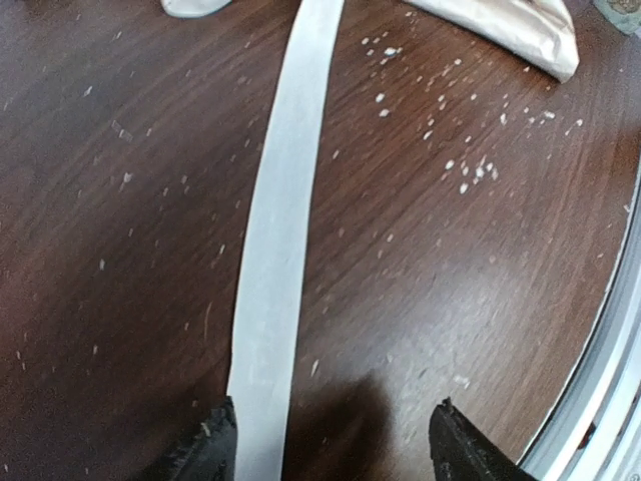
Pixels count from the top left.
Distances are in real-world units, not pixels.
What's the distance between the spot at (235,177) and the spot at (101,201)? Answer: 6.2 cm
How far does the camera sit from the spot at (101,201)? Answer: 12.3 cm
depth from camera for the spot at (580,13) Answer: 25.1 cm
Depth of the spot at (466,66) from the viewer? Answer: 17.5 cm
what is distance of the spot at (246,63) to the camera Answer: 15.3 cm
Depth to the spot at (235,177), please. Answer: 13.5 cm
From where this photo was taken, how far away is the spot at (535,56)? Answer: 17.6 cm
